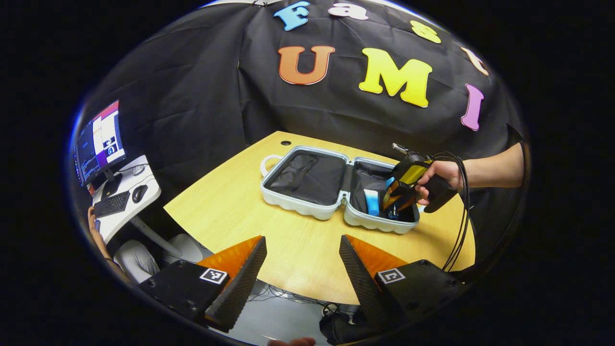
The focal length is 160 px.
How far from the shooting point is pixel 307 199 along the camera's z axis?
0.38 metres

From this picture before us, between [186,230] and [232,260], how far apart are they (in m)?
0.36

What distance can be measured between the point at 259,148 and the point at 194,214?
1.459 ft

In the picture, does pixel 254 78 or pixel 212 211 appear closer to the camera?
pixel 212 211

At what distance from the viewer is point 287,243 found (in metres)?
0.32

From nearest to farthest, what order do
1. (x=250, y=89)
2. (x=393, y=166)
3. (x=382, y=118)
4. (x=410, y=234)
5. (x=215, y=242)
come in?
1. (x=215, y=242)
2. (x=410, y=234)
3. (x=393, y=166)
4. (x=382, y=118)
5. (x=250, y=89)

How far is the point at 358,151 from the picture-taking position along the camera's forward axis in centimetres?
73.6

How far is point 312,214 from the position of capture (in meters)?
0.38

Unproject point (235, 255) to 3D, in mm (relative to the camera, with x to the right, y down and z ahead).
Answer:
(-56, 73, 94)

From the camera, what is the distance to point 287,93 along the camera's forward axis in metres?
0.69

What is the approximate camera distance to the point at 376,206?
395mm

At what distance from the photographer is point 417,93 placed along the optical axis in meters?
0.46

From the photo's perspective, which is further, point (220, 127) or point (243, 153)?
point (220, 127)

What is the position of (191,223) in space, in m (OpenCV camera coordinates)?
(-0.321, 0.156, 0.315)

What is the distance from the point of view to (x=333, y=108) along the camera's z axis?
26.46 inches

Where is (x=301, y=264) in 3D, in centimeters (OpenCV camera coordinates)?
(-1.2, 22.4, 28.1)

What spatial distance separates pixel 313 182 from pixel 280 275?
29.6 centimetres

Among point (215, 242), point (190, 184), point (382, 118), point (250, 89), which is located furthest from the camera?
point (190, 184)

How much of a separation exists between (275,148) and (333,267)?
59.2cm

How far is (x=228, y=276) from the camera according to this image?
0.06 m

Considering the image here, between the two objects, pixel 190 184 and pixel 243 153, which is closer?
pixel 243 153

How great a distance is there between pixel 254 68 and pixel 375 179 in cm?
90.8

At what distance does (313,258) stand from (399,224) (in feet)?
0.76
